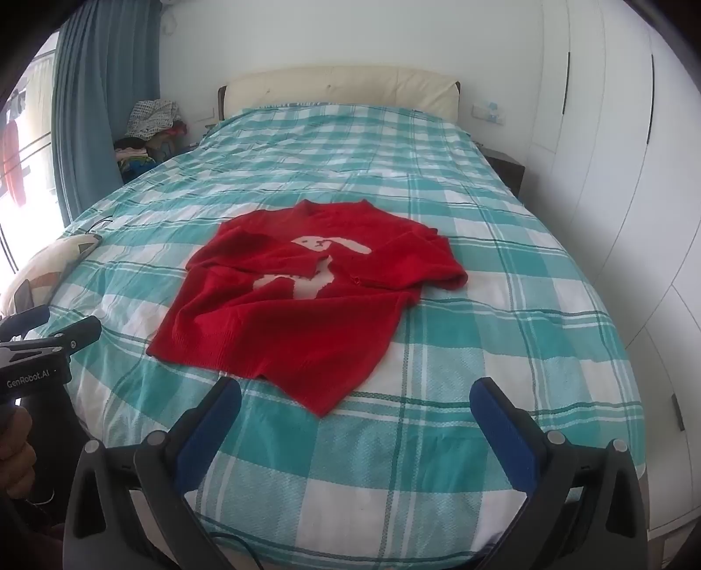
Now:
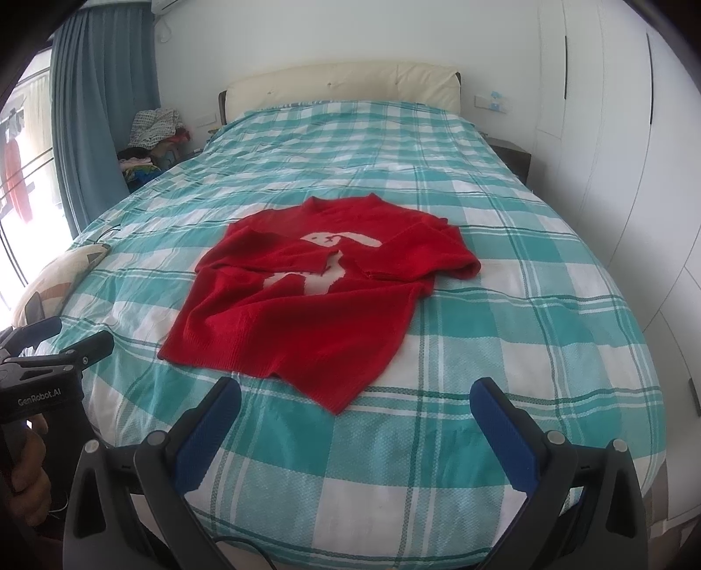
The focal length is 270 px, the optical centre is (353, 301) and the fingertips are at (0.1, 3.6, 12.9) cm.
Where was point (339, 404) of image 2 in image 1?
[324, 407]
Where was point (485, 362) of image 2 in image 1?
[467, 372]
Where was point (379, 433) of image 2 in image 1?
[362, 437]
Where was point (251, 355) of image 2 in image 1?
[239, 356]
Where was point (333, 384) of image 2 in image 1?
[318, 387]
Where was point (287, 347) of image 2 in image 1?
[275, 349]
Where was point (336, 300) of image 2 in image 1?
[325, 305]
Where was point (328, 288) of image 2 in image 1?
[316, 293]
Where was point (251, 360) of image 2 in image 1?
[238, 361]
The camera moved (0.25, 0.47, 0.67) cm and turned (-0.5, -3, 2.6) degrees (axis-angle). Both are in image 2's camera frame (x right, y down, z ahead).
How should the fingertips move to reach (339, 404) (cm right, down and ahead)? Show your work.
In image 1: (324, 407)
Lens distortion: small
Without the rotation = (324, 407) rotated by (0.5, 3, -2.6) degrees = (343, 405)
Shift in x = 343 - 339 = 4 px, too small to triangulate
Estimated depth ≈ 24.6 cm
Right of the camera ≈ -1.3 cm
Down from the camera ≈ 9.8 cm
Offset = (right, down, depth) - fingertips = (-1.3, 9.8, 24.6) - (0.1, 3.6, 12.9) = (-1.4, 6.2, 11.7) cm
If I closed now, would that point be between the fingertips? no
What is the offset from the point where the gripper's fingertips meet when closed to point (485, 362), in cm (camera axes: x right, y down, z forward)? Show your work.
In image 1: (467, 372)
Lens distortion: too large to triangulate
Estimated depth ≈ 27.1 cm
Right of the camera ≈ 14.7 cm
Down from the camera ≈ 6.8 cm
Offset = (right, down, depth) - fingertips = (14.7, 6.8, 27.1) - (0.1, 3.6, 12.9) = (14.6, 3.2, 14.2) cm
If I closed now, would that point be between the fingertips? no
